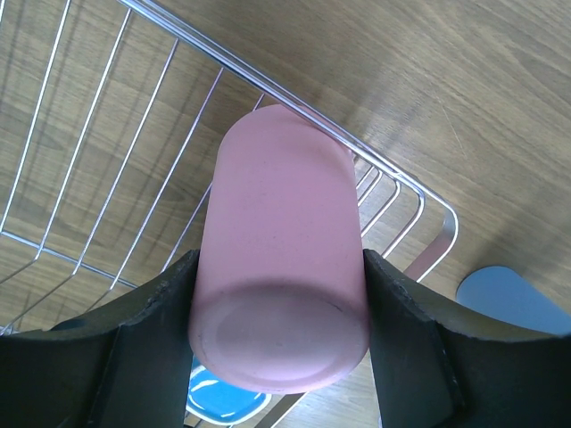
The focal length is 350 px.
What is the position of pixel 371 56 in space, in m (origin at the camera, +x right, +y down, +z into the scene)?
(0.058, -0.111, 0.241)

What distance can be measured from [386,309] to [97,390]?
0.078 m

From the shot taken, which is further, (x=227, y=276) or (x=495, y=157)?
(x=495, y=157)

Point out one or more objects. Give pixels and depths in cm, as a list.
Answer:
- pink tumbler (281, 241): 11.0 cm
- rack (107, 178): 27.8 cm

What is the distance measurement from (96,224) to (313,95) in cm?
21.0

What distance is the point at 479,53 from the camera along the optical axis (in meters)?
0.242

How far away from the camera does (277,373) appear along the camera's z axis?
117mm

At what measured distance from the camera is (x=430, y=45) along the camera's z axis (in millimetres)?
239

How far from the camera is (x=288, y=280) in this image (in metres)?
0.102

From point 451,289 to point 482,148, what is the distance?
145mm

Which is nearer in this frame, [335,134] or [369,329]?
[369,329]

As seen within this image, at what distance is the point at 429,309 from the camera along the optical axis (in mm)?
84

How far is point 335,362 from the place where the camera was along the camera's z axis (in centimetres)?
11.6

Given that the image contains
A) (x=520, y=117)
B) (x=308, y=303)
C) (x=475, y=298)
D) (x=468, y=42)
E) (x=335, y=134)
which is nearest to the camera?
(x=308, y=303)

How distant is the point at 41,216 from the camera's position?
0.960 feet

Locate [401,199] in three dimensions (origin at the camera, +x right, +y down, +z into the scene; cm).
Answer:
(9.6, -1.5, 29.6)

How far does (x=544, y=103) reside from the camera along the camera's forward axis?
26.1cm

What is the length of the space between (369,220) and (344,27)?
0.153 metres
